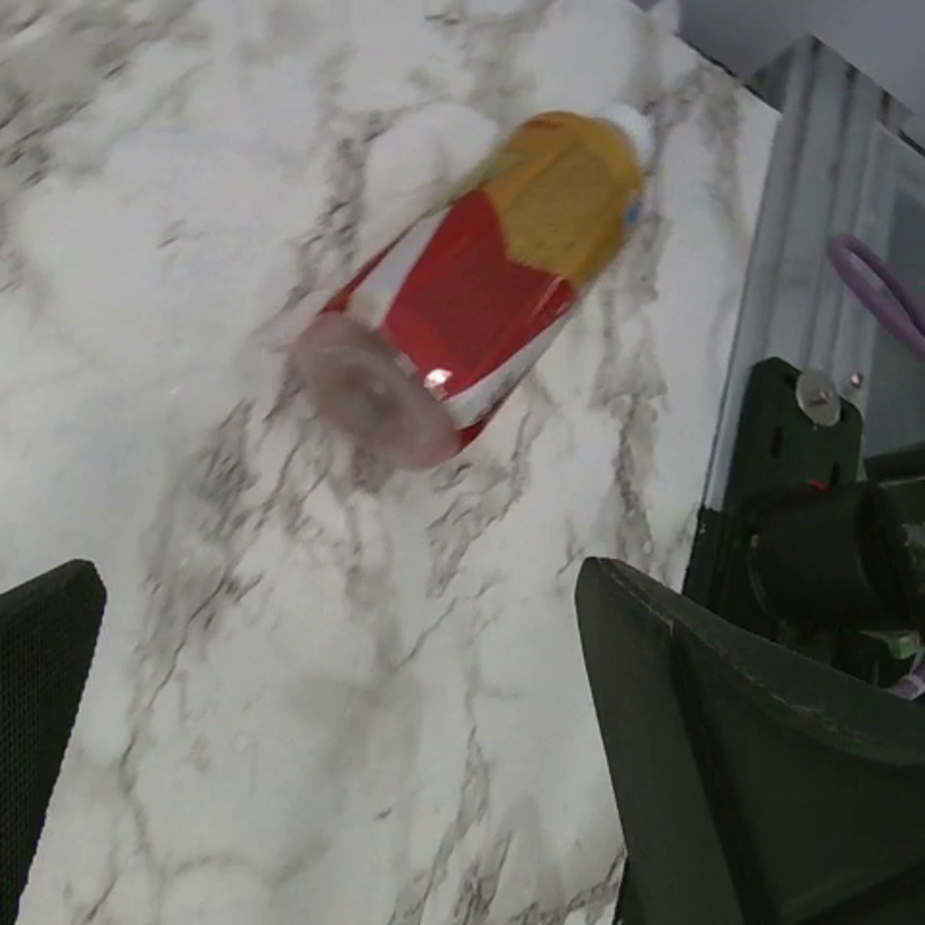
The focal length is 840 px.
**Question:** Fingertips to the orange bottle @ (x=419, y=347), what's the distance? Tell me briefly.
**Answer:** The gap from the gripper tips to the orange bottle @ (x=419, y=347) is around 0.123 metres.

